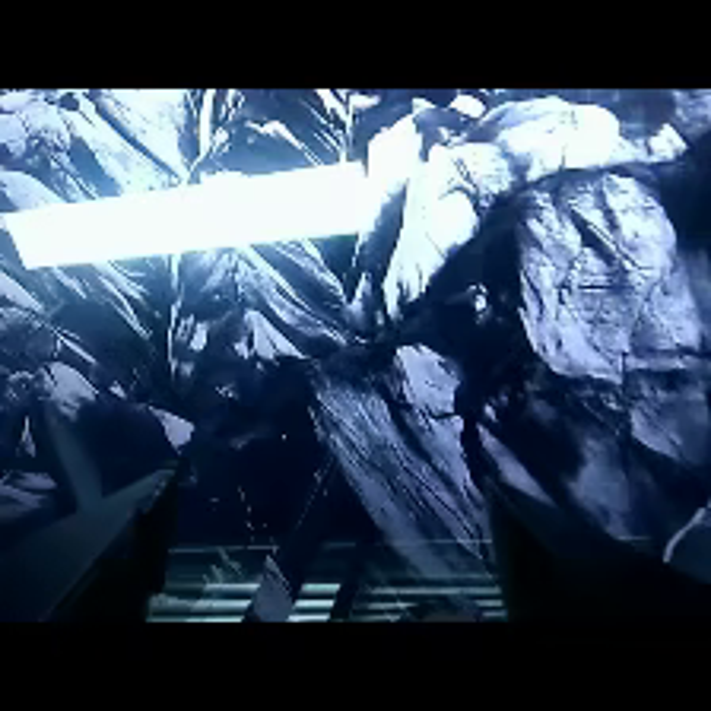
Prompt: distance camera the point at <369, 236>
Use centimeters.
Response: 29.1 centimeters

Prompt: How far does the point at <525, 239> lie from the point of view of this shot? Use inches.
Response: 10.8 inches

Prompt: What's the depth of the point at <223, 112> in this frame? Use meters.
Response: 0.285 meters

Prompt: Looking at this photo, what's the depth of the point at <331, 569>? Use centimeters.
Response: 37.6 centimeters

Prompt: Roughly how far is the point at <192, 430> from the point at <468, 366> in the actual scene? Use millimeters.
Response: 140 millimeters

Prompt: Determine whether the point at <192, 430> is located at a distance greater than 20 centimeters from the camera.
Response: Yes

